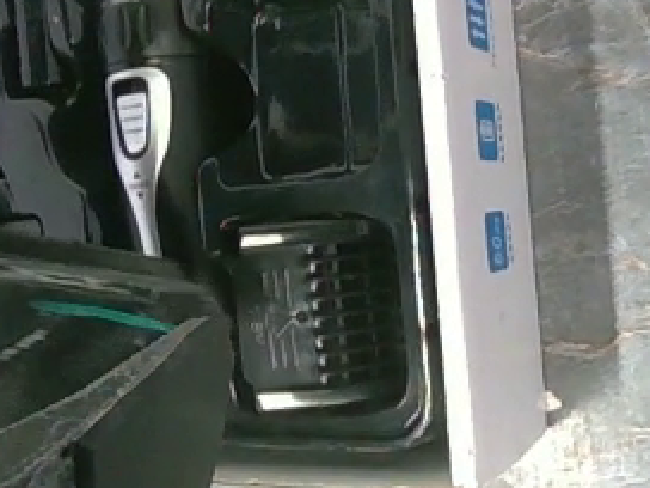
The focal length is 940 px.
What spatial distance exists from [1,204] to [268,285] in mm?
109

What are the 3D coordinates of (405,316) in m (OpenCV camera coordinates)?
(0.020, 0.018, 0.234)

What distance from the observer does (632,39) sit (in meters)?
0.250

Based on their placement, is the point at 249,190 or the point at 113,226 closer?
the point at 249,190

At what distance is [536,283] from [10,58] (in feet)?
0.582

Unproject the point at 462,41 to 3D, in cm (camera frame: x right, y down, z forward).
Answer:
(3.4, -5.0, 22.8)

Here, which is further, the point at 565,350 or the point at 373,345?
the point at 565,350

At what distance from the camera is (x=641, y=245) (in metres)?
0.253

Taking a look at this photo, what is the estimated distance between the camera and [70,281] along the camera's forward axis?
0.211m

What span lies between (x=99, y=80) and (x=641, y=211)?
0.544ft

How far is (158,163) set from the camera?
0.276 meters

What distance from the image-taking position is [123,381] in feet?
0.394

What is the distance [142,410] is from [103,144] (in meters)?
0.191

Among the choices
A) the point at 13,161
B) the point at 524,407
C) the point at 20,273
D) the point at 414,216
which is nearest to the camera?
the point at 20,273

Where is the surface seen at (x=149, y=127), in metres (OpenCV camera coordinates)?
(-0.049, -0.033, 0.276)

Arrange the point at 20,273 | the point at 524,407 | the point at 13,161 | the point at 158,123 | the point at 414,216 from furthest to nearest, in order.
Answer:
the point at 13,161 > the point at 158,123 > the point at 524,407 > the point at 414,216 > the point at 20,273

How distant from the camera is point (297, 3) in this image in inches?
10.07

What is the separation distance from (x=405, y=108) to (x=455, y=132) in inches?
0.60

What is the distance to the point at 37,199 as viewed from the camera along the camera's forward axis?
0.982 ft

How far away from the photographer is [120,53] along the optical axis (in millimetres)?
281

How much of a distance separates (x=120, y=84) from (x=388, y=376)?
0.382 ft

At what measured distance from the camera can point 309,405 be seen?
252mm

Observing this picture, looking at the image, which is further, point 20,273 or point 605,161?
point 605,161
